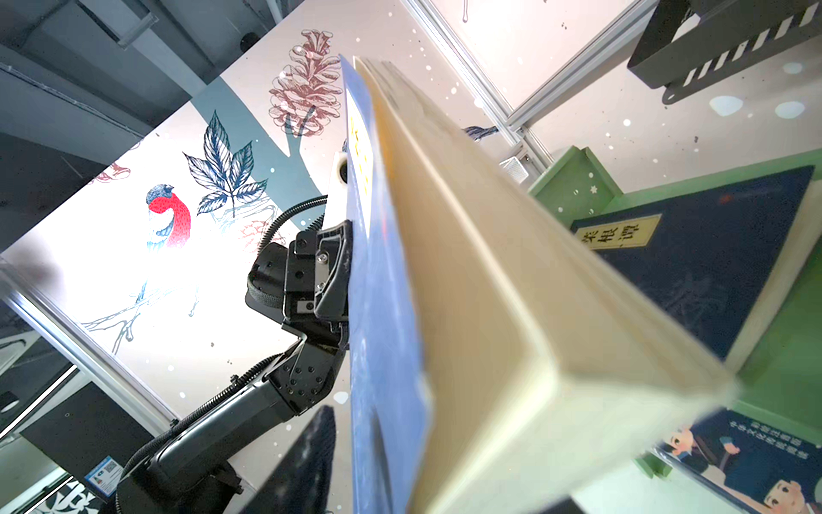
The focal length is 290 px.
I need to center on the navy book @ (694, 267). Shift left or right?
right

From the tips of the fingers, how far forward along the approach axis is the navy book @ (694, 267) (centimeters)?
9.7

